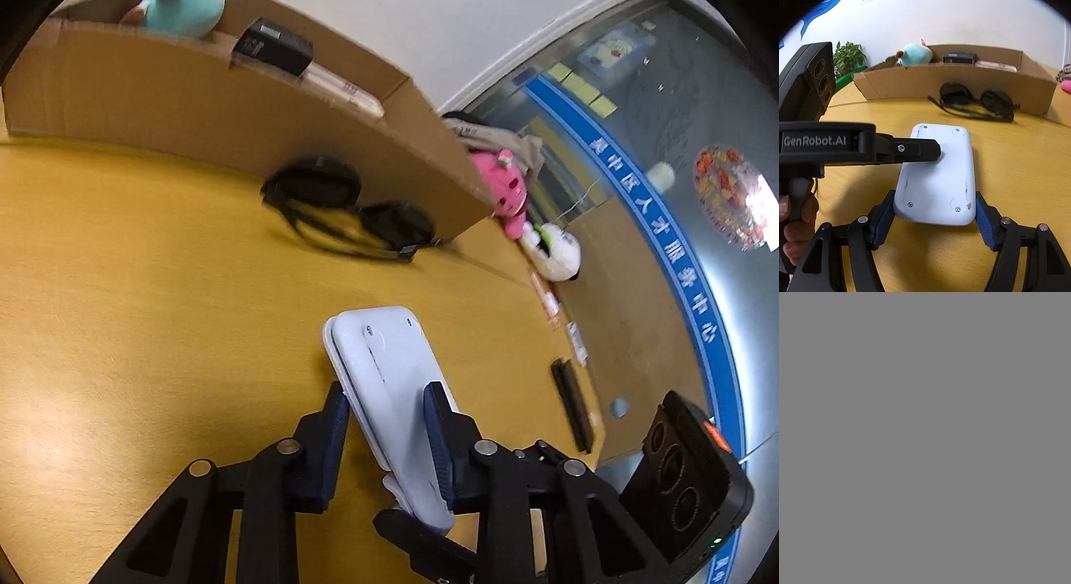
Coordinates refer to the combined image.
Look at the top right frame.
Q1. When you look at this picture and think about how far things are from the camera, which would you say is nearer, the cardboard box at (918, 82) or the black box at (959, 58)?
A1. cardboard box

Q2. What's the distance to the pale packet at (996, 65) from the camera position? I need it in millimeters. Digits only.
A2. 392

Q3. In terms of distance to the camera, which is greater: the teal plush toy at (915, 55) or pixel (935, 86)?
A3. teal plush toy at (915, 55)

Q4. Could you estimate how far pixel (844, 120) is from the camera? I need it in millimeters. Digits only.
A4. 303

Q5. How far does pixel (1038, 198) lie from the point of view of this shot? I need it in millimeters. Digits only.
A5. 105

